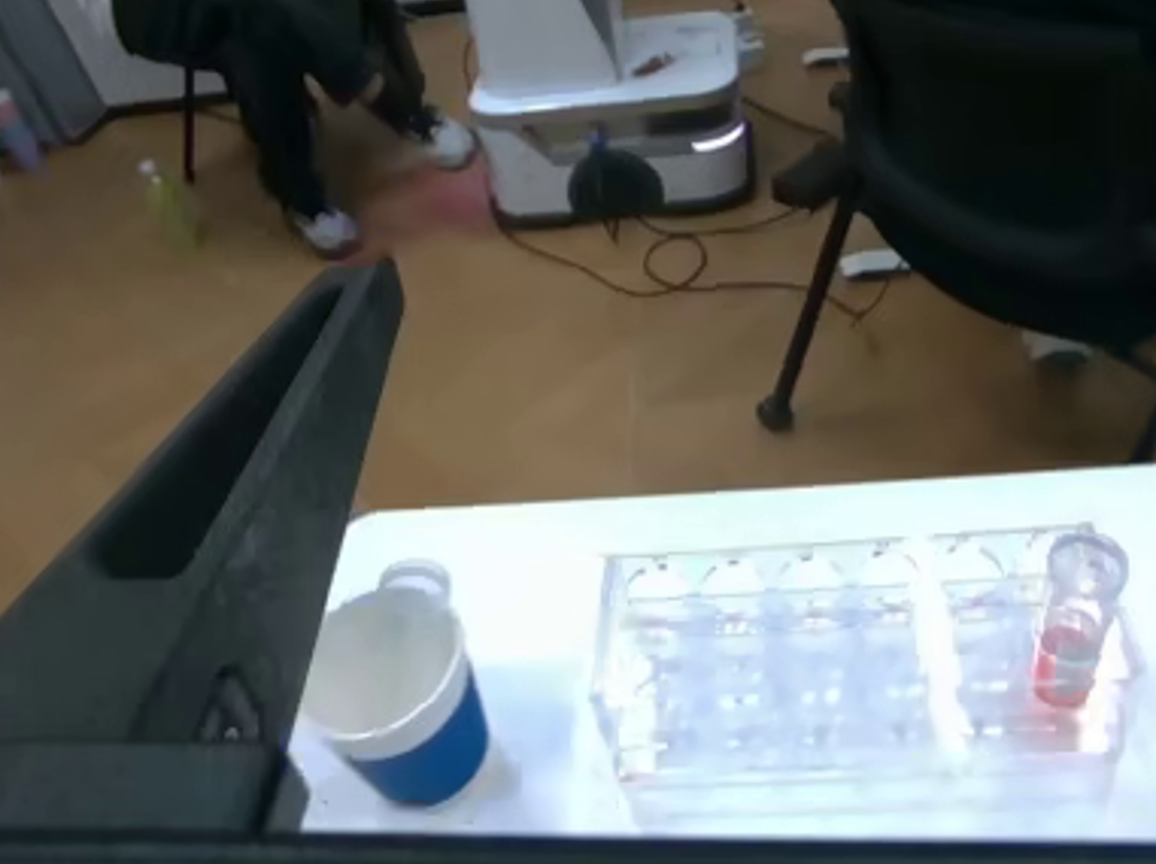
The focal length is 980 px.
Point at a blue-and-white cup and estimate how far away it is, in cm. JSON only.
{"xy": [408, 738], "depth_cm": 41.2}
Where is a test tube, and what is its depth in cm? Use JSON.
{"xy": [1084, 559], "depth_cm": 39.1}
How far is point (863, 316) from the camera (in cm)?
180.0
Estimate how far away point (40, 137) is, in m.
2.767
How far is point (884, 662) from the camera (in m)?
0.483
